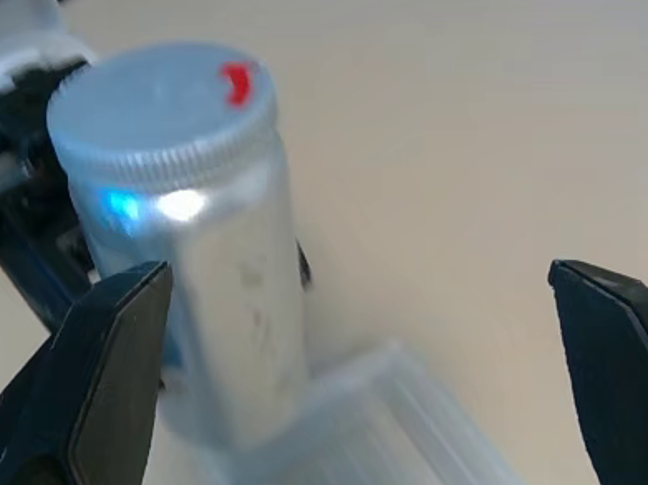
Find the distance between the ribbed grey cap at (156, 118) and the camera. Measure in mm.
About 147mm
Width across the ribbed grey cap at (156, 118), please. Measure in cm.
About 5.0cm
